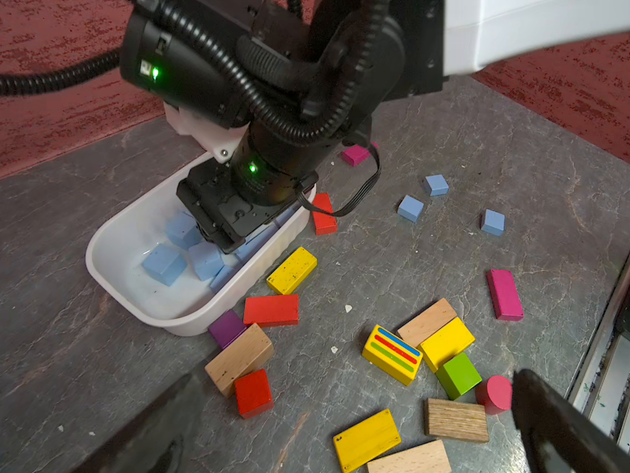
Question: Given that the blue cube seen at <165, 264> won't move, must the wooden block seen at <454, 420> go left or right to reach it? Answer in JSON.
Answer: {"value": "left"}

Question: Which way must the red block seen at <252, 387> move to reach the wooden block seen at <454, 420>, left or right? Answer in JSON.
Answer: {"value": "right"}

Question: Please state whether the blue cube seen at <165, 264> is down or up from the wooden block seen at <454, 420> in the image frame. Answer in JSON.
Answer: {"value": "up"}

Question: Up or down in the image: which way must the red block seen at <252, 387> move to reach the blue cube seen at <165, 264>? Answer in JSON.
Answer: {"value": "up"}

